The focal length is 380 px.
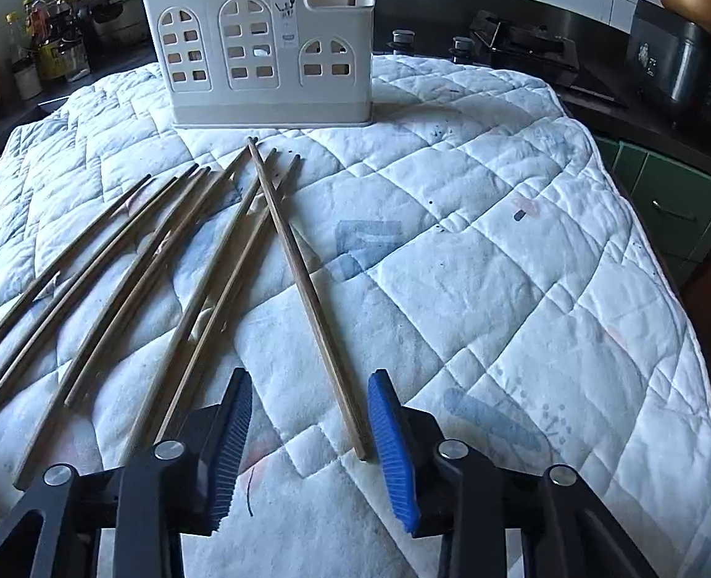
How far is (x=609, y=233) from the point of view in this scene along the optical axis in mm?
226

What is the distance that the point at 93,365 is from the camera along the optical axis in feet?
0.480

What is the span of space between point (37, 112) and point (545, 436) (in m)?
0.962

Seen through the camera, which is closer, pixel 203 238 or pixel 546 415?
pixel 546 415

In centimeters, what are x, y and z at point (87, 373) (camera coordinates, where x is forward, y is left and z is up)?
(14.2, 12.3, -4.1)

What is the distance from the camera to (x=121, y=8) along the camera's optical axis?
0.628 m

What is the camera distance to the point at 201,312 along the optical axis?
17.4 cm

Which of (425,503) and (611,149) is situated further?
(611,149)

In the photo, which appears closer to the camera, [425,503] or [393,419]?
[425,503]

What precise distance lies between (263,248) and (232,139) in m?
0.141

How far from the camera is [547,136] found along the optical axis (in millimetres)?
312

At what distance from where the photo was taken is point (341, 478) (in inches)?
5.07

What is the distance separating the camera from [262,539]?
111mm

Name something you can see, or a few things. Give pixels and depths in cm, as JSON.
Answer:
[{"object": "holder", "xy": [259, 43], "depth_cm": 24.6}]

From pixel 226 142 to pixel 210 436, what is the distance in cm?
27.0

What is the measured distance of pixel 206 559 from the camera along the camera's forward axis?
0.103 meters

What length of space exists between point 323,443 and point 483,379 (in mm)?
74

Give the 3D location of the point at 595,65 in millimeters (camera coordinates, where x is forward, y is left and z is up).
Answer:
(691, -626, 546)
